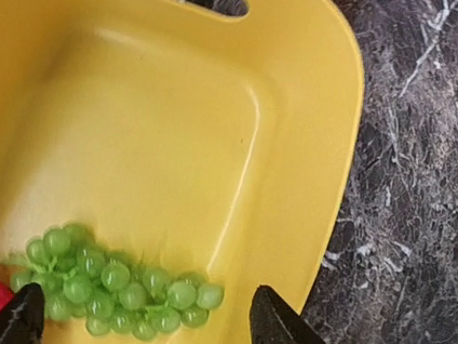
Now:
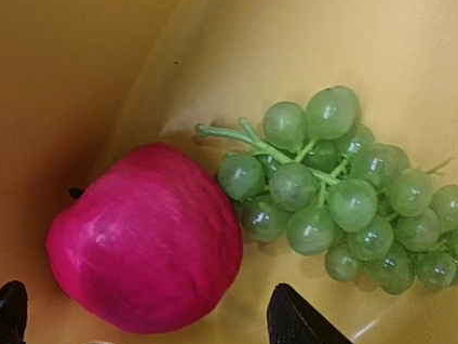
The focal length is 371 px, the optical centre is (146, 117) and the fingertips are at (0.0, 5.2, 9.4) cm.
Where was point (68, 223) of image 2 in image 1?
out of view
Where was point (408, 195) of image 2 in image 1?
[108, 278]
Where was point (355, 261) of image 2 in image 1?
[100, 321]
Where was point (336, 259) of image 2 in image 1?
[87, 322]
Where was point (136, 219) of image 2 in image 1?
out of view
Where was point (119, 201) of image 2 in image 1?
out of view
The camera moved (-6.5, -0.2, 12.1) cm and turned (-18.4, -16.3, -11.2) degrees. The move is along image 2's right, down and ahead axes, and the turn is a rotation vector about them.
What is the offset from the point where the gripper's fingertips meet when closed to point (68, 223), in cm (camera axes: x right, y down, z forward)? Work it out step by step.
Match in image 1: out of view, so can't triangulate
Depth ≈ 11.8 cm
Right of the camera ≈ -2.6 cm
Down from the camera ≈ 3.5 cm
From the fingertips = (right, down, depth) − fingertips = (-2.6, 3.5, 11.8) − (0.0, 5.2, 9.4) = (-2.6, -1.7, 2.4) cm
If I closed now, would that point be between the fingertips? no
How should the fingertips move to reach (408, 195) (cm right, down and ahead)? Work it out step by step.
Match in image 1: (108, 278)
Lens distortion: too large to triangulate
Depth ≈ 10.9 cm
Right of the camera ≈ 9.5 cm
Down from the camera ≈ 2.8 cm
From the fingertips = (right, down, depth) − fingertips = (9.5, 2.8, 10.9) − (0.0, 5.2, 9.4) = (9.5, -2.4, 1.5) cm
If I closed now, would that point be between the fingertips? no
